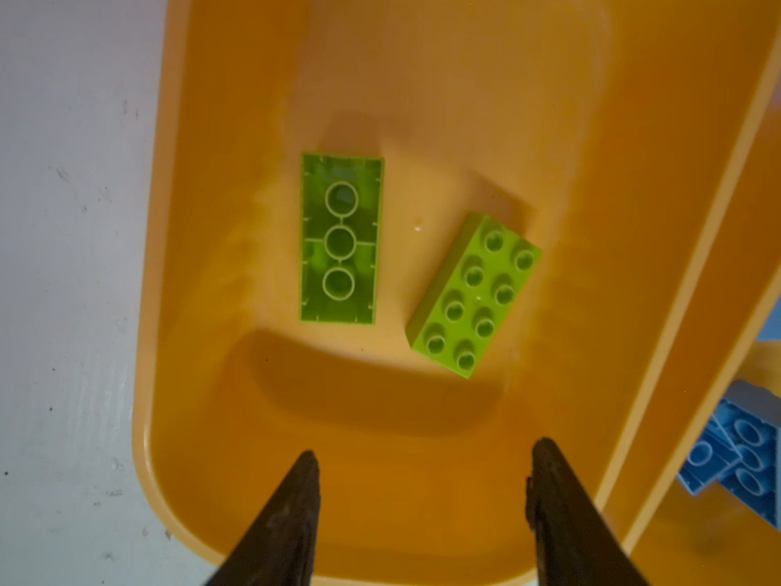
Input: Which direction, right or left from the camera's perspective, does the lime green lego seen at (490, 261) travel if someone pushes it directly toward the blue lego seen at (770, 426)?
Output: right
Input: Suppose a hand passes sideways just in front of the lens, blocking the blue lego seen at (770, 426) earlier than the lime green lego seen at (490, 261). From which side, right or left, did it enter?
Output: right
